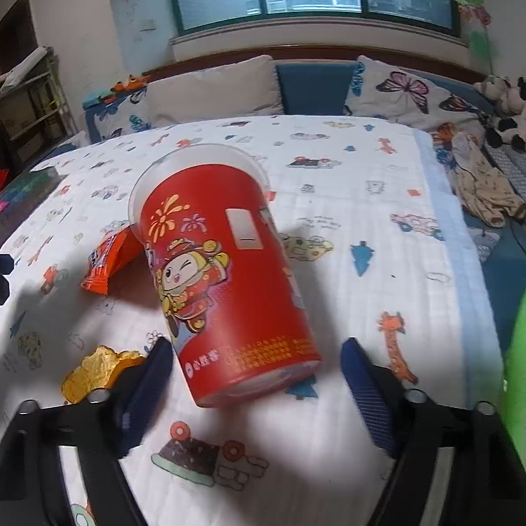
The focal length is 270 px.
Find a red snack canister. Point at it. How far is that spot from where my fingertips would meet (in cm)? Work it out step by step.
Where the fingertips would meet: at (258, 345), depth ≈ 12.9 cm
Red snack canister: at (241, 334), depth ≈ 8.9 cm
Ahead = object depth - fingertip depth = 8.9 - 12.9 = -4.0 cm
Right of the fingertips ≈ -0.6 cm
Down from the fingertips ≈ -1.5 cm
Distance = √(ahead² + right² + down²) = √((-4.0)² + (-0.6)² + (-1.5)²) = 4.3 cm
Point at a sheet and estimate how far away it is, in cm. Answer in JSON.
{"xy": [292, 477], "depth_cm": 9.7}
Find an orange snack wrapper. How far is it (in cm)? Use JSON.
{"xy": [119, 247], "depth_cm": 15.1}
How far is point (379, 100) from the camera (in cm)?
77.7
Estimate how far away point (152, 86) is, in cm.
96.2
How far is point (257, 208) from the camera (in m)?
0.126
